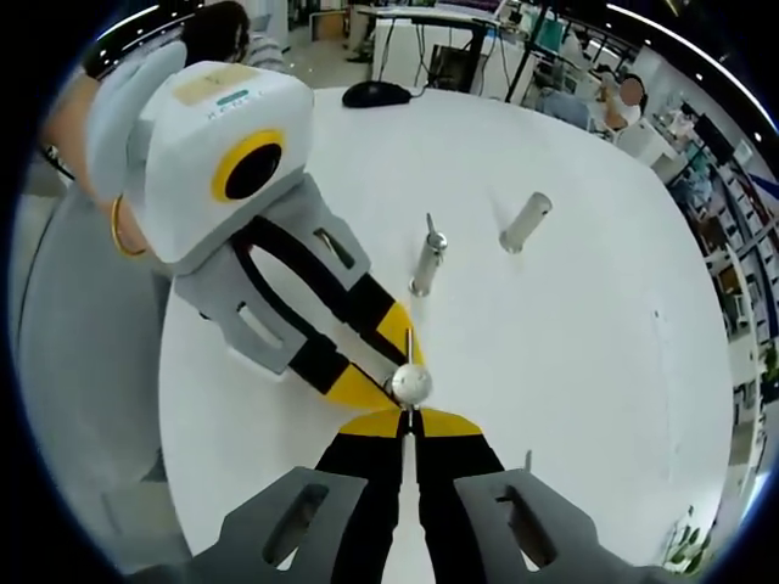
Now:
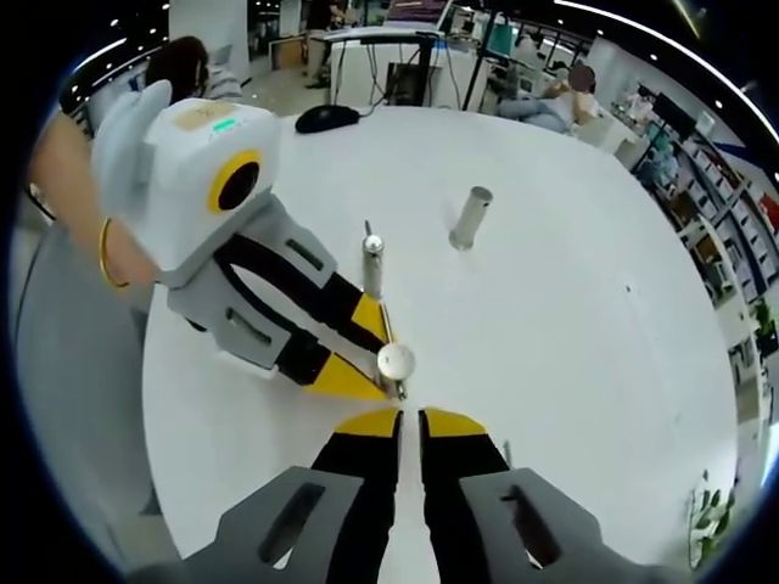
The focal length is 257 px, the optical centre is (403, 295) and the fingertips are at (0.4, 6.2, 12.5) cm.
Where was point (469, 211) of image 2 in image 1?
[525, 215]
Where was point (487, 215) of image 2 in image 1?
[542, 223]
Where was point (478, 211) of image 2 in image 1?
[535, 217]
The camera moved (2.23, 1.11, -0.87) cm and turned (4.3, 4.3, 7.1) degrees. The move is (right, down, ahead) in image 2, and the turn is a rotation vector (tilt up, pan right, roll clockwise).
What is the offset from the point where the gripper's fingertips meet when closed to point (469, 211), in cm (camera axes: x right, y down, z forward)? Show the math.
Same point in image 1: (525, 215)
Lens distortion: too large to triangulate
Estimated depth ≈ 21.2 cm
Right of the camera ≈ 5.8 cm
Down from the camera ≈ -7.4 cm
Offset = (right, down, depth) - fingertips = (5.8, -7.4, 21.2) - (0.4, 6.2, 12.5) = (5.4, -13.6, 8.7) cm
Between the fingers? no
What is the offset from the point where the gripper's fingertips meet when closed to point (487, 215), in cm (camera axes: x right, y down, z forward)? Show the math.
Same point in image 1: (542, 223)
Lens distortion: too large to triangulate
Estimated depth ≈ 28.0 cm
Right of the camera ≈ 9.8 cm
Down from the camera ≈ -9.3 cm
Offset = (right, down, depth) - fingertips = (9.8, -9.3, 28.0) - (0.4, 6.2, 12.5) = (9.4, -15.5, 15.5) cm
Between the fingers? no
